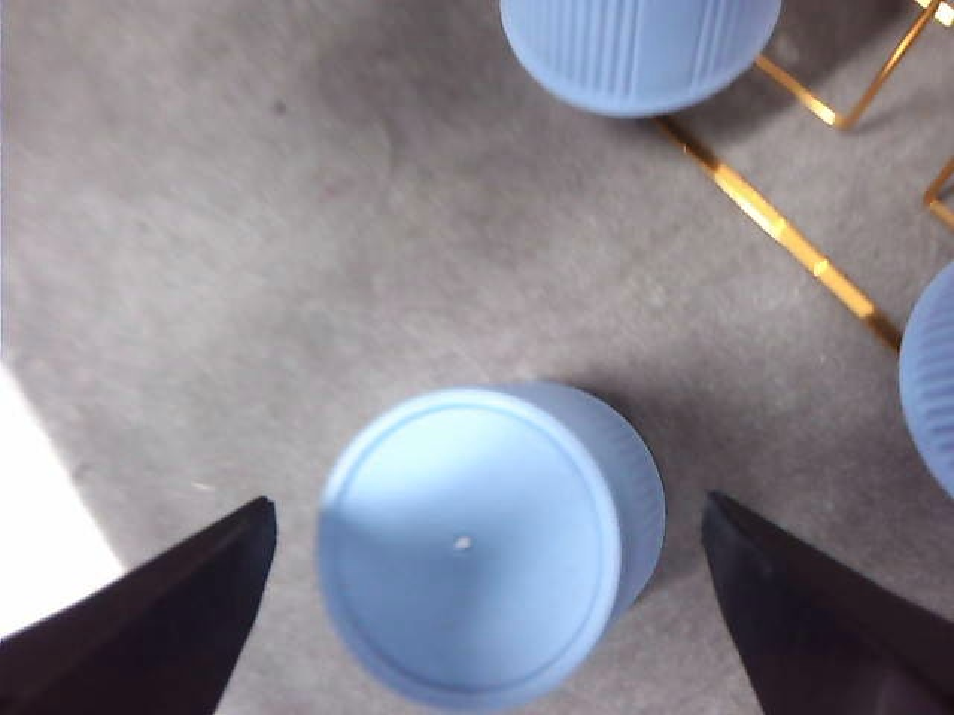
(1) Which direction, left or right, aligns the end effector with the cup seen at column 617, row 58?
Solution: right
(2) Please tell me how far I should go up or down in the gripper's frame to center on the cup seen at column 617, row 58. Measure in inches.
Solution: 3.2 up
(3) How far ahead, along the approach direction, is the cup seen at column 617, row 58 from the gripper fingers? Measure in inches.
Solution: 3.5
